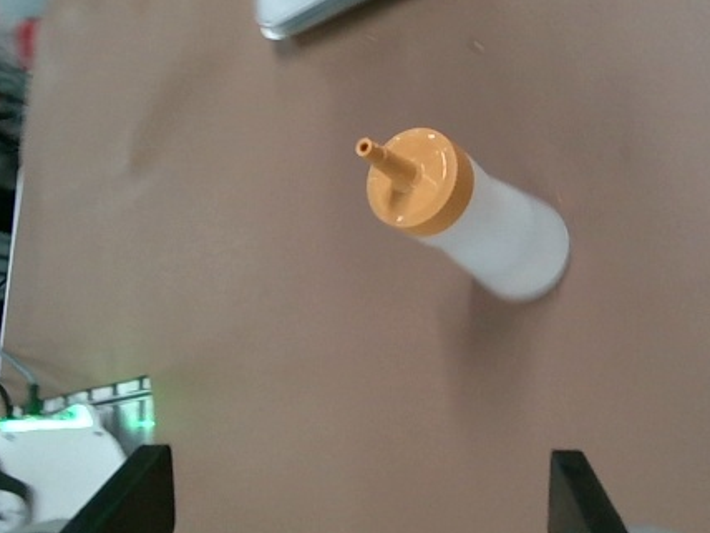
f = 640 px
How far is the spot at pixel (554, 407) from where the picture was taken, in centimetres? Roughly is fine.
41 centimetres
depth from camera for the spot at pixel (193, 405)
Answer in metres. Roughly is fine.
0.60 metres
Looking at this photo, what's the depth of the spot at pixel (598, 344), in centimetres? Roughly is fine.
40 centimetres
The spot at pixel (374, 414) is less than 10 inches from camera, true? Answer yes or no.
No
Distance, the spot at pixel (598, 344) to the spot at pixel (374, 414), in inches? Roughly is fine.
7 inches
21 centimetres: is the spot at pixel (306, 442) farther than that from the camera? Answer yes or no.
Yes
